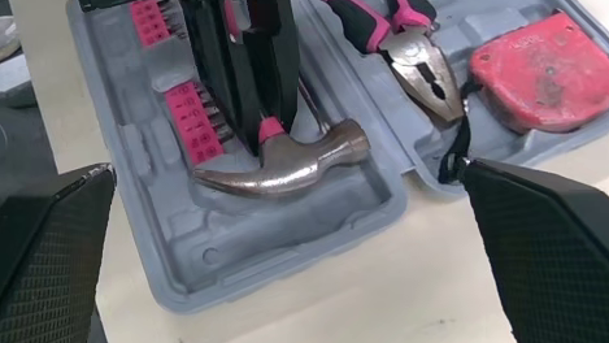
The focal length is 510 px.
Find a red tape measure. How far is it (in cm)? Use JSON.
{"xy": [544, 70], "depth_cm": 23.8}
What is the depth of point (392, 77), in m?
0.251
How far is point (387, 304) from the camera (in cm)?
21.5
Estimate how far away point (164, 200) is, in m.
0.239
